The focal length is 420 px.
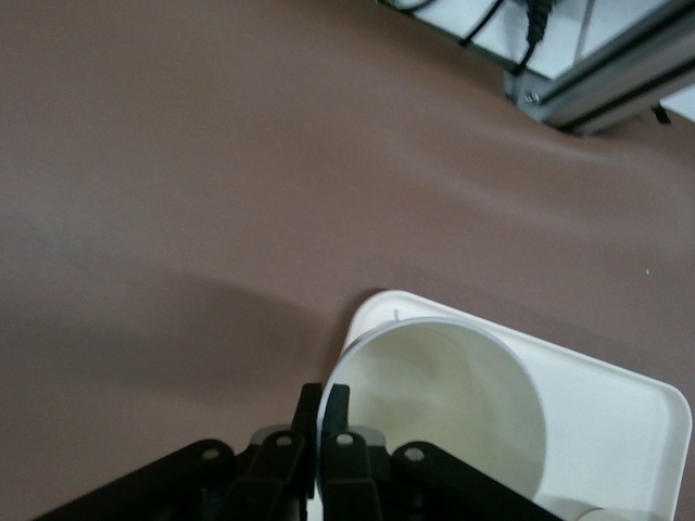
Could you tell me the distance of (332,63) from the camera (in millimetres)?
306

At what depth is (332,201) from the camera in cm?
29.9

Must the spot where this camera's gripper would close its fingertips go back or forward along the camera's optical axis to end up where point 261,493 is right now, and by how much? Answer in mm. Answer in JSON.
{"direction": "back", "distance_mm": 73}

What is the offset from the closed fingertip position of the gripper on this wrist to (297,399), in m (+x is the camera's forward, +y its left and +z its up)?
(0.120, 0.026, -0.029)

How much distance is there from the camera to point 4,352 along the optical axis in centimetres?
24.8

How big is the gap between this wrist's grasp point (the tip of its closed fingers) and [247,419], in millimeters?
132

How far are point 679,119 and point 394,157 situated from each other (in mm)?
279

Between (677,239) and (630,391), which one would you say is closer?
(630,391)

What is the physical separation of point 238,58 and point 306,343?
0.203 meters

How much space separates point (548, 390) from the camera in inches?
12.82

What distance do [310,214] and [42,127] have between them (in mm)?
174

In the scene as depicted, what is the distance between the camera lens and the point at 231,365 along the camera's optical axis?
0.906 feet

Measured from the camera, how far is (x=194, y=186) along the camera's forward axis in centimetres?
27.8

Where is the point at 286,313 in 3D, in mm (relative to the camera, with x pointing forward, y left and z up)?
(286, 44, -33)

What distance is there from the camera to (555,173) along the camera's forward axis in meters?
0.344

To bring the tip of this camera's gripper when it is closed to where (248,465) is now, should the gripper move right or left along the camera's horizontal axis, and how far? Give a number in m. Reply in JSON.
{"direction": "left", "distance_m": 0.018}

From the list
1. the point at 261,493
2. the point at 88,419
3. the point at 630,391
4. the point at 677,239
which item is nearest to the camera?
the point at 261,493

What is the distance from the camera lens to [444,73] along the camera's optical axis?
32.6cm

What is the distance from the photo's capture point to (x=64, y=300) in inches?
10.10

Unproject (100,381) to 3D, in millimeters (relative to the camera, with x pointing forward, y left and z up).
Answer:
(258, 155, -72)

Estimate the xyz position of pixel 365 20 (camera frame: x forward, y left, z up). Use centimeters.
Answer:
(31.4, -1.1, 18.4)

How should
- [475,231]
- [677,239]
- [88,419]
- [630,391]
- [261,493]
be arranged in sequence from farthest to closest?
[677,239], [630,391], [475,231], [88,419], [261,493]

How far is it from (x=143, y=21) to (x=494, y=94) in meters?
0.261

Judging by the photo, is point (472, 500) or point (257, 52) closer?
point (472, 500)

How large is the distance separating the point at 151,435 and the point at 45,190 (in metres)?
0.166

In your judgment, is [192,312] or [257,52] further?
[257,52]

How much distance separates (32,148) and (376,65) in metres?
0.236
